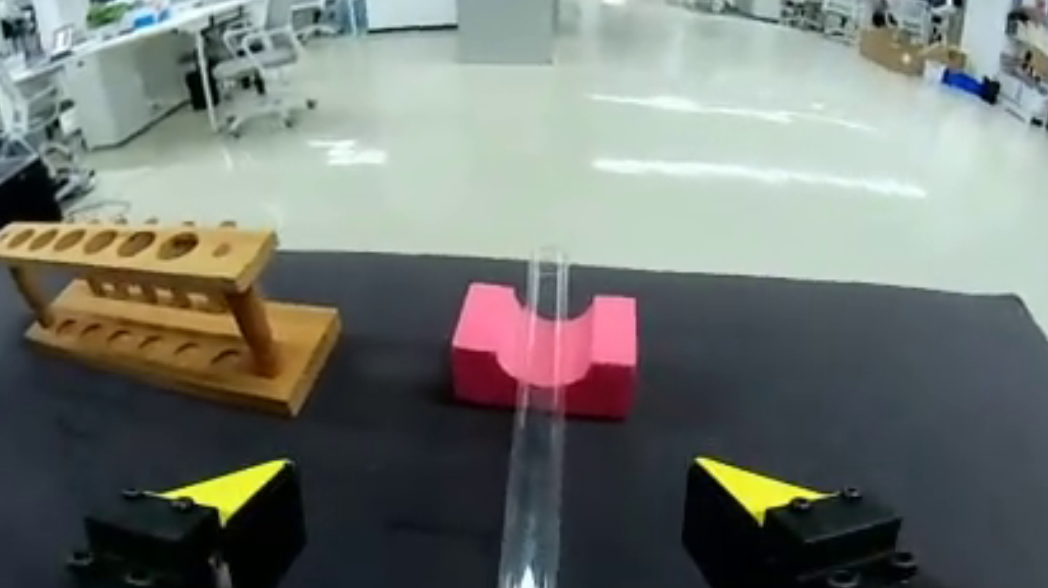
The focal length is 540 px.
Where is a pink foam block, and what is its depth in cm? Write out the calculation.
Location: (578, 367)
Endpoints: (453, 341), (635, 360)
Size in the image = √((635 − 453)² + (360 − 341)²) = 183 px
Actual size ≈ 7.7 cm
Depth = focal length × actual size ÷ size in the image = 540 × 7.7 ÷ 183 = 22.7 cm
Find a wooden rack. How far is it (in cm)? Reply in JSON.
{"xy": [161, 309], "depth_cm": 28.1}
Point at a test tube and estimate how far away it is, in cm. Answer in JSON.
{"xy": [527, 571], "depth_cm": 17.9}
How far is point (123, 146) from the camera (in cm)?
296.4
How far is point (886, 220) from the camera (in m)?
2.020
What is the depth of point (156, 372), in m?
0.248
